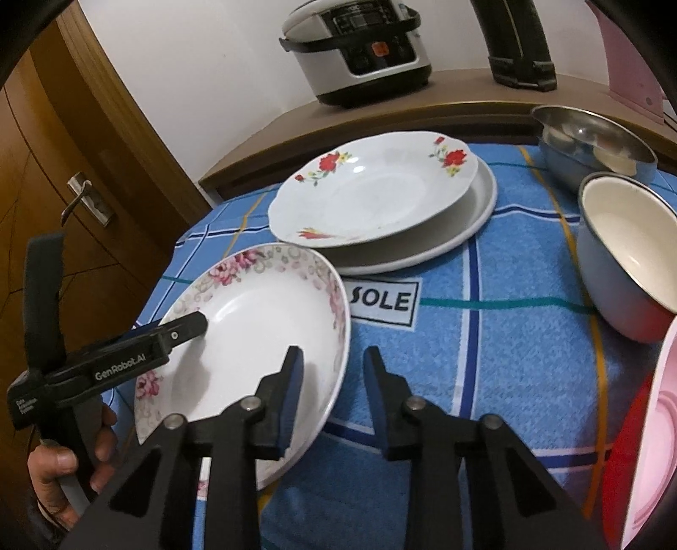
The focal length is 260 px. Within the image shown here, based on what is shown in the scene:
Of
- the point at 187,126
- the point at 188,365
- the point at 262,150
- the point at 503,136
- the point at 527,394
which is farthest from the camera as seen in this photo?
the point at 187,126

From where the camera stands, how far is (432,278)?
0.479 feet

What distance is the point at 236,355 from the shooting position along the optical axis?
0.163 meters

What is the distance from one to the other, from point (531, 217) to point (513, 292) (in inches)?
2.71

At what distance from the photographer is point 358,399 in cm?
11.9

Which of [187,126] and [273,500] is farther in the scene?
[187,126]

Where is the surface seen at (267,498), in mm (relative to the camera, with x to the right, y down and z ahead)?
(-32, 107, 97)

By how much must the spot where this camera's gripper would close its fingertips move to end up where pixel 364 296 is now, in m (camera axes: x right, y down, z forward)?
(0.019, -0.032, 0.028)

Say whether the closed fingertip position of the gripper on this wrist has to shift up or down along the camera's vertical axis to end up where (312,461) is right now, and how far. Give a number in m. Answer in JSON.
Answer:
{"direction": "down", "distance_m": 0.048}

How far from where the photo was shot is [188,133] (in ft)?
1.280

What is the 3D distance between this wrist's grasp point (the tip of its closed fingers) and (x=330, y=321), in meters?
0.022

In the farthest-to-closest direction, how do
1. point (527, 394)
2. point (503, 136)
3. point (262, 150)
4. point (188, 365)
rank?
point (262, 150)
point (503, 136)
point (188, 365)
point (527, 394)

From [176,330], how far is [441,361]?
17.0 centimetres

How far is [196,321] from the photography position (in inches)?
7.03

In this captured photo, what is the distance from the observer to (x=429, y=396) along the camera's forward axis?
10.7 centimetres

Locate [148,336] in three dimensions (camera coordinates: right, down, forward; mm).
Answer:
(-107, 27, 123)

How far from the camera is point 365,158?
0.787 feet

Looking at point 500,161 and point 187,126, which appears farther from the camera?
point 187,126

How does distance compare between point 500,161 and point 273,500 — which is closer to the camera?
point 273,500

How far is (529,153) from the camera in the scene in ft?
0.580

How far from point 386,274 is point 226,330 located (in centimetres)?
12.1

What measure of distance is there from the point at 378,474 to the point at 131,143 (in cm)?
53.0

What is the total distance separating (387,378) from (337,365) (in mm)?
27

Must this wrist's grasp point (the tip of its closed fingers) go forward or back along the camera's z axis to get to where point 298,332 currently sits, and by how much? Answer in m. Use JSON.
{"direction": "forward", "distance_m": 0.024}

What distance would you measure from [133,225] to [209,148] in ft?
0.869

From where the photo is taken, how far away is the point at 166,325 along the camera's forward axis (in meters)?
0.156

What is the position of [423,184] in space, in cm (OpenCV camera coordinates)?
(7.8, -8.7, 19.4)
